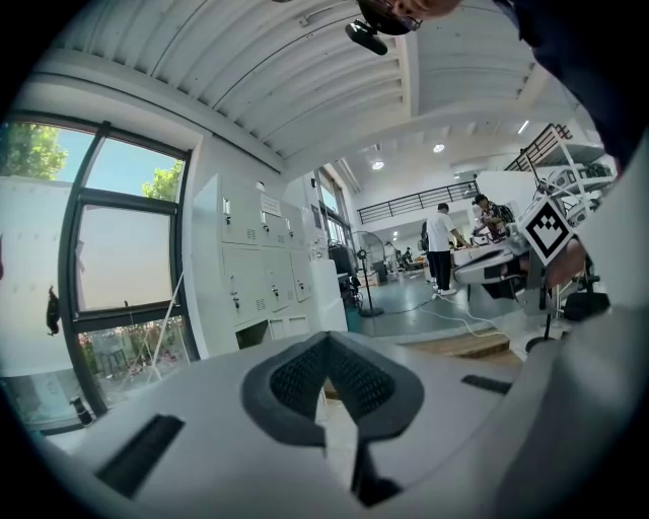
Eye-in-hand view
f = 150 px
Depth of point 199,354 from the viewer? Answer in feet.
2.9
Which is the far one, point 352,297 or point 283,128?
point 352,297
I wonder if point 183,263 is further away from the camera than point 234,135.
no
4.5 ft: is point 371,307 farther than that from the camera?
yes
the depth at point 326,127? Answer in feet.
5.1
